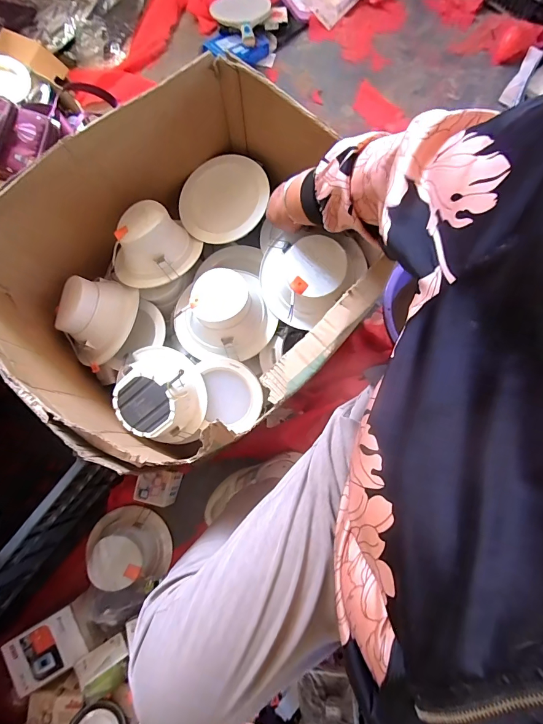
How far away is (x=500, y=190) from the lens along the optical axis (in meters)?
0.212

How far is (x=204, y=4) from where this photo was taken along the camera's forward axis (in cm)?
108.7

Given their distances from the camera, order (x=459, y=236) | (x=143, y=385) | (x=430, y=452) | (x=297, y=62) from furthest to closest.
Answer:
(x=297, y=62), (x=143, y=385), (x=459, y=236), (x=430, y=452)

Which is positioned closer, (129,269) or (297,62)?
(129,269)

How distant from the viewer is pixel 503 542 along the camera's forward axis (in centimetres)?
17.2

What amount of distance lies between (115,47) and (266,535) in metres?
1.339

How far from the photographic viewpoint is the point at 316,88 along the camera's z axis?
989 millimetres

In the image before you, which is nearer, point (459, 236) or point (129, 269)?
point (459, 236)

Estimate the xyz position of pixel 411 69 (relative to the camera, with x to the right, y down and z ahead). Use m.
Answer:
(0.385, -0.805, 1.012)

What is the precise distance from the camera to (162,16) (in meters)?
1.064

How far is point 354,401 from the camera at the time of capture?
448 mm

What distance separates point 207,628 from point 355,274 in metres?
0.532

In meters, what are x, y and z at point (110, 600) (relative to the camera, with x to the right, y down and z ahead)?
(-0.289, 0.426, 0.657)

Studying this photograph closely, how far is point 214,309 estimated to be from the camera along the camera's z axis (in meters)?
0.596

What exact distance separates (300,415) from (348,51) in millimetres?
1018

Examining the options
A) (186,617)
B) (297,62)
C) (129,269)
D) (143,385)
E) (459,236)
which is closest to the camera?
(459,236)

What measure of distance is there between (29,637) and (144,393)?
1.612ft

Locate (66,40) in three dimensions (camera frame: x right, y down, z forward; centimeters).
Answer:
(-58.1, -91.0, 103.8)

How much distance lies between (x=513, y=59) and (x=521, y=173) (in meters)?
1.182

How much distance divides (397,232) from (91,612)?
0.755m

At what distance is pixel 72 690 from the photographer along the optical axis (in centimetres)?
63.3

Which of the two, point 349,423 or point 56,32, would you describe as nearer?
point 349,423

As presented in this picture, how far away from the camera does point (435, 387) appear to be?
0.717 ft
